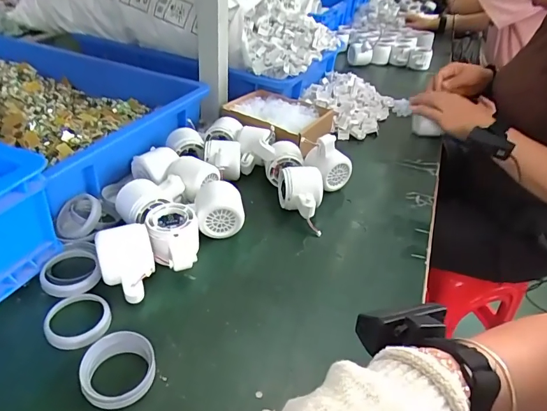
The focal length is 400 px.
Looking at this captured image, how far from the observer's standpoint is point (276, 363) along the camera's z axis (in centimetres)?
37.5

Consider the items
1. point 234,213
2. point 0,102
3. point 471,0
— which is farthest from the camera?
point 471,0

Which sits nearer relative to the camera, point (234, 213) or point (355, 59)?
point (234, 213)

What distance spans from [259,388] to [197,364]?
0.200 feet

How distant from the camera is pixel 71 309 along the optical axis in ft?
1.334

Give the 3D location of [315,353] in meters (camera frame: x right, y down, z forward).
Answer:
(0.041, 0.143, 0.388)

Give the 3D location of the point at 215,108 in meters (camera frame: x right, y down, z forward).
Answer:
(-0.110, -0.182, 0.755)

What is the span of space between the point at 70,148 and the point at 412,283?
492 millimetres

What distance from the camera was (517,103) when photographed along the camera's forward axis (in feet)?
2.486

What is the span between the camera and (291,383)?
1.176 feet

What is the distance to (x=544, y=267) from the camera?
0.877 meters

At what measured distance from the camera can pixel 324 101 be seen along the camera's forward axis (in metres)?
0.844

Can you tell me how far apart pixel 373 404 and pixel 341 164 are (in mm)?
403

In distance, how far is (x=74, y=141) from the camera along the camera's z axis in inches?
22.95

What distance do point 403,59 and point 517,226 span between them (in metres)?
0.715

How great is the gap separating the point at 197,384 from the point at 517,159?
2.111ft

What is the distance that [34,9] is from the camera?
100.6 centimetres

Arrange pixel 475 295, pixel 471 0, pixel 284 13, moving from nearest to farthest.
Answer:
pixel 284 13 → pixel 475 295 → pixel 471 0

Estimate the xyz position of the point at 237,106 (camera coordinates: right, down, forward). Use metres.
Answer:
(-0.066, -0.181, 0.735)

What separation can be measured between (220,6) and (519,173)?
23.23 inches

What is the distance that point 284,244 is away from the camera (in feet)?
1.665

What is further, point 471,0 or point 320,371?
point 471,0

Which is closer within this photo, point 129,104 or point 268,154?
point 268,154
